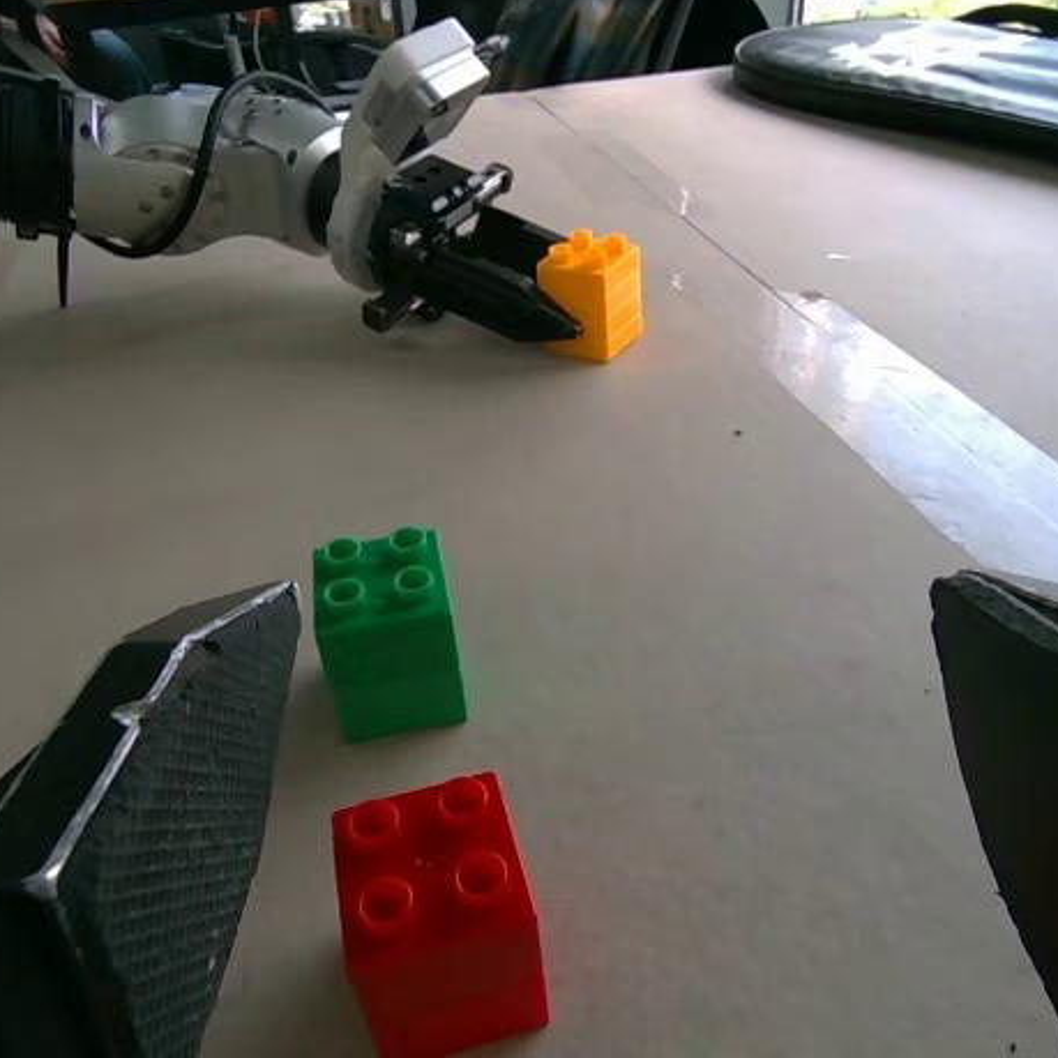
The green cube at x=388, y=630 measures 1.2 inches across.
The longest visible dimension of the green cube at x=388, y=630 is 1.9 inches.
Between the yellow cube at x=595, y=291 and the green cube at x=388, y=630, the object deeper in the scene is the yellow cube.
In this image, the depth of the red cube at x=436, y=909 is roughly 5.7 inches.
